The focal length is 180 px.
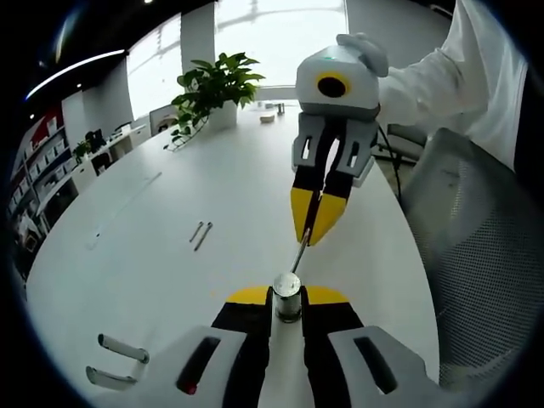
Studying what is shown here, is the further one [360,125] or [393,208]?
[393,208]

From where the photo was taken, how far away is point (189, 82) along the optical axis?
21.96 inches

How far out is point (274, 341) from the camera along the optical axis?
13.2 centimetres

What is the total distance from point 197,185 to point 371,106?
1.113ft

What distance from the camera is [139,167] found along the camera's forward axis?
48.1cm

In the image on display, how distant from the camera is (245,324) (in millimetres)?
67

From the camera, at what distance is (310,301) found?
88 millimetres

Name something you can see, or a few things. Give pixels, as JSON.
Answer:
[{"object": "short silver metal pin", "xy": [300, 254]}]

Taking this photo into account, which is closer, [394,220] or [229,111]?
[394,220]

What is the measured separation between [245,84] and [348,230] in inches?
30.50

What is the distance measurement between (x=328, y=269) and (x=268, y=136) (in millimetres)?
504

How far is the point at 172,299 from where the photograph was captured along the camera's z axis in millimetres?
158

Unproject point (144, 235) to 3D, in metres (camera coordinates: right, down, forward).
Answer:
(-0.236, 0.047, 0.234)

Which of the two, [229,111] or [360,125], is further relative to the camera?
[229,111]

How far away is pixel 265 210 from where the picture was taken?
274 millimetres

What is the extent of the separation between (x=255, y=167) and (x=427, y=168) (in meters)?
0.345

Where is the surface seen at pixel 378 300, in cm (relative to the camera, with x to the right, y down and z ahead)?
(10.1, 9.8, 15.4)

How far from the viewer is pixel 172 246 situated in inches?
8.68
